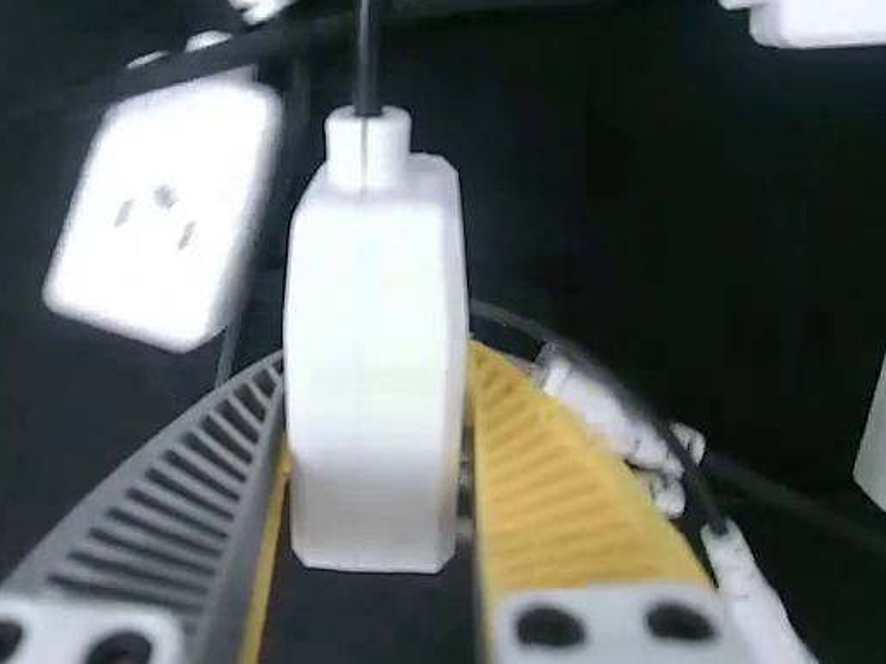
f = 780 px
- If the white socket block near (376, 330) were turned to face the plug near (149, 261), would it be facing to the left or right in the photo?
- Left.
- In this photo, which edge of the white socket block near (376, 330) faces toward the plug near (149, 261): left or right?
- Left.
